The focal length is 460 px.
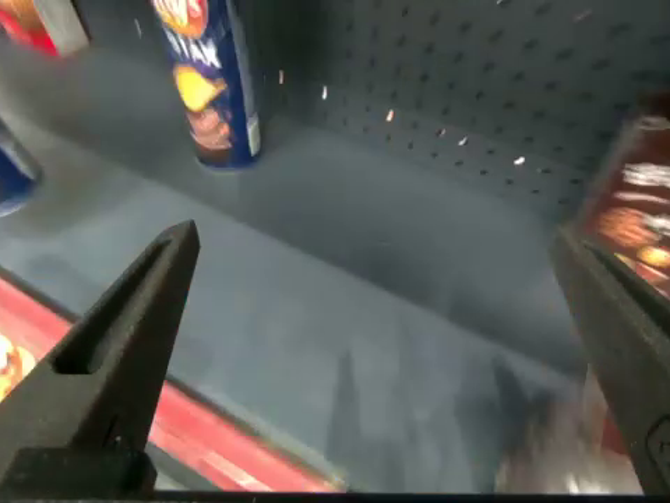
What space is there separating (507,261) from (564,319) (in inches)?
2.50

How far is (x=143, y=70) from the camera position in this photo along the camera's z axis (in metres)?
0.55

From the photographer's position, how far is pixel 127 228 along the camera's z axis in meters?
0.41

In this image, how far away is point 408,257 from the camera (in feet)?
1.26

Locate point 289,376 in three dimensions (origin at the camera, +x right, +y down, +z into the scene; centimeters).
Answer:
(-3.2, 8.9, 32.4)

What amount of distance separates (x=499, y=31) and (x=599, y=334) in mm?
313

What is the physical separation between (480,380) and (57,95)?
533mm

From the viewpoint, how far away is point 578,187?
0.40 metres

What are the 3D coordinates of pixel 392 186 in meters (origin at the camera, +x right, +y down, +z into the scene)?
(0.056, -0.062, 0.437)

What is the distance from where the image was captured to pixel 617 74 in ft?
1.05

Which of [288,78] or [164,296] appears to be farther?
[288,78]

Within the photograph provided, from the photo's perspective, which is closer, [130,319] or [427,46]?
[130,319]

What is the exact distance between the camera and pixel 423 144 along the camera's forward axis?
0.45 metres

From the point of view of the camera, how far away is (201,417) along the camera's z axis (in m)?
0.31

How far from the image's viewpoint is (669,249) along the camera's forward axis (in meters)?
0.33

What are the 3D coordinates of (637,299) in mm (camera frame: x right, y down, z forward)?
(63, 10, 93)

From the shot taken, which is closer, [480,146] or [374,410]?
[374,410]

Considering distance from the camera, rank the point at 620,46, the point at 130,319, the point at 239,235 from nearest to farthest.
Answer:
the point at 130,319 < the point at 620,46 < the point at 239,235

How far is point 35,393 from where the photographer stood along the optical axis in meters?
0.07

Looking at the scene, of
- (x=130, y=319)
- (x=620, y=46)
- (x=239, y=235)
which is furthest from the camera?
(x=239, y=235)

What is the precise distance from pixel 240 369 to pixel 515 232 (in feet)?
0.85

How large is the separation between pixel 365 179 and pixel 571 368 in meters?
0.24

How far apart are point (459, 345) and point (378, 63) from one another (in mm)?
257
